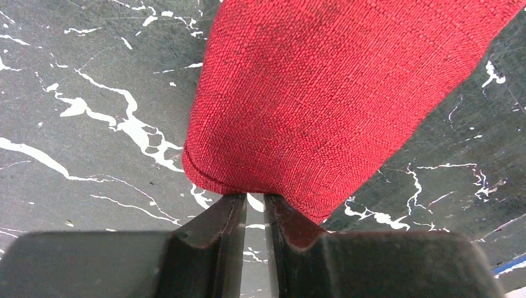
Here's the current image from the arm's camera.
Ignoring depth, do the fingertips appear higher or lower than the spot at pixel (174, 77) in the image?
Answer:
Lower.
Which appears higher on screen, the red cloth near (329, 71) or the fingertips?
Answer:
The red cloth near (329, 71).
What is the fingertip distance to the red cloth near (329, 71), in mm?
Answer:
80 millimeters.
